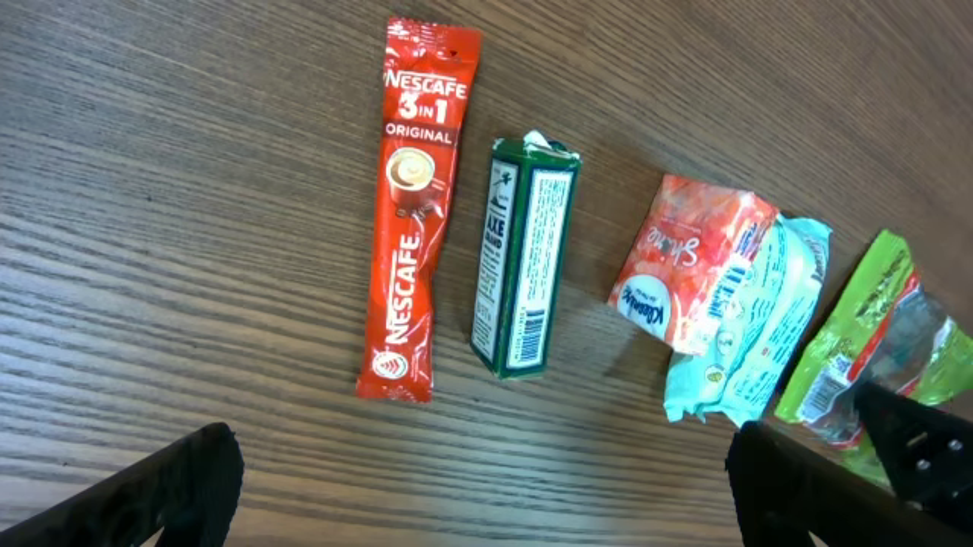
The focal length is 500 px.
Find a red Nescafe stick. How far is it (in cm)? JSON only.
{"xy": [412, 213], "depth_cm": 19.3}
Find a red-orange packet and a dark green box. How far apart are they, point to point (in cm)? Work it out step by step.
Red-orange packet: pixel (692, 266), depth ≈ 21.3 cm
Dark green box: pixel (520, 259), depth ≈ 19.2 cm
Gap across the image ≈ 7.6 cm
Depth gap = 21.3 − 19.2 = 2.1 cm
Distance = √(gap across the image² + depth gap²) = √(7.6² + 2.1²) = 7.9 cm
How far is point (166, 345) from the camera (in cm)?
18.8
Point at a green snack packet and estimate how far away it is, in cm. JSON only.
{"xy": [853, 341], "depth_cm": 32.6}
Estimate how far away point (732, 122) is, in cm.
25.0
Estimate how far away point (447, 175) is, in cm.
19.3
